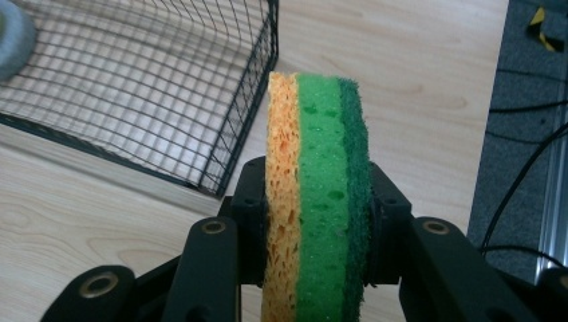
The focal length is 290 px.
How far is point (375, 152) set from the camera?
255mm

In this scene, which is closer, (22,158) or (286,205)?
(286,205)

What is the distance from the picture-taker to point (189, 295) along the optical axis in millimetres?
52

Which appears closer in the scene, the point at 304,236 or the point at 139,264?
the point at 304,236

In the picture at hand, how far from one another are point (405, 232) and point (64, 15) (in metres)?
0.36

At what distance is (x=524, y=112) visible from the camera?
902 millimetres

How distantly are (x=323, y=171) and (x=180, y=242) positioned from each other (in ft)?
0.65

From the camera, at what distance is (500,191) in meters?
0.85

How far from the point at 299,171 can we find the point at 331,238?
19 mm

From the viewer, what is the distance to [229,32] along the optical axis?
280 millimetres

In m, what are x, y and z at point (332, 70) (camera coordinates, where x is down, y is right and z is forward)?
(-0.086, 0.047, 0.273)

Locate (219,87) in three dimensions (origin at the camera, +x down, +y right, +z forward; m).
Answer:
(-0.068, -0.059, 0.267)

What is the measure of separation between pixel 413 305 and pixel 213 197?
19.7 cm

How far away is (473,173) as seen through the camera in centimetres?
25.1

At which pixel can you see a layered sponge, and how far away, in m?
(316,195), 0.075 m

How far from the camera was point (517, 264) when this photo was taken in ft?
2.65

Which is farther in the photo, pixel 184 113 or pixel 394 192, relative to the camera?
pixel 184 113

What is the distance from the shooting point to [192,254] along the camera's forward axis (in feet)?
0.21
